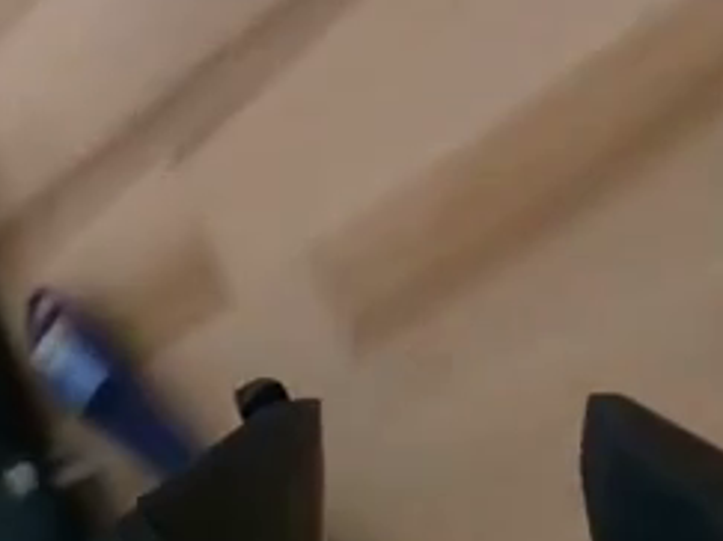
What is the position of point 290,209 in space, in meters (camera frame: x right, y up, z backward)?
(-0.018, 0.015, -0.242)

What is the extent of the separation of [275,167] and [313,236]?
0.020m

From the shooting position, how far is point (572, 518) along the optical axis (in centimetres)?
20.8

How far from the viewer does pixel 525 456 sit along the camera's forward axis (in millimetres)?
212

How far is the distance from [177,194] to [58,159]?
0.170 feet

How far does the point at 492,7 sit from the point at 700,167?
0.055 metres

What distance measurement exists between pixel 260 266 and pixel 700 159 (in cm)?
11.6

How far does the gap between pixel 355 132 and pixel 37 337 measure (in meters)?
0.133

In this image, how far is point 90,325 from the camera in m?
0.294

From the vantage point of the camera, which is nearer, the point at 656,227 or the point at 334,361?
the point at 656,227

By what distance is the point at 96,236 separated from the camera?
28.8cm

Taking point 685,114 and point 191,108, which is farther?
point 191,108

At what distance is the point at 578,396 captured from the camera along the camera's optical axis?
0.664 feet

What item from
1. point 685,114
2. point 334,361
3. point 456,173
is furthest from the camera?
point 334,361

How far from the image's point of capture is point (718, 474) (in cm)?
8.3

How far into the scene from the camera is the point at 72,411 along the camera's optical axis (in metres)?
0.301

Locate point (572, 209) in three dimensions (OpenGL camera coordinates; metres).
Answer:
(0.043, 0.012, -0.197)

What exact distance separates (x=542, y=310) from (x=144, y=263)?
0.409 feet

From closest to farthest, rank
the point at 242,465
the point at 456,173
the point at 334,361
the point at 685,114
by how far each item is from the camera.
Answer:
the point at 242,465
the point at 685,114
the point at 456,173
the point at 334,361

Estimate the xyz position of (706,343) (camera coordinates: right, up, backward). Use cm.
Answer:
(6.7, -1.4, -18.5)

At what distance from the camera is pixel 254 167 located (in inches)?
9.72

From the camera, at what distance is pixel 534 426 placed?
21.0cm

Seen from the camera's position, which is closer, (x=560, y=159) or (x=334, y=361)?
(x=560, y=159)
